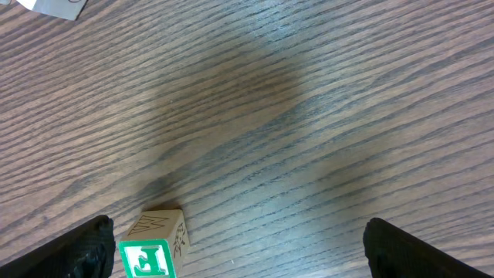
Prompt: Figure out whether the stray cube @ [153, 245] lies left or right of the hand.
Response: left

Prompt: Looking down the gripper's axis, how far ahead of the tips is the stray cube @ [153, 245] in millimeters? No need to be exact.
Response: 30 millimetres

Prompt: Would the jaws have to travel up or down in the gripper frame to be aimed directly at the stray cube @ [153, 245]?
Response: down

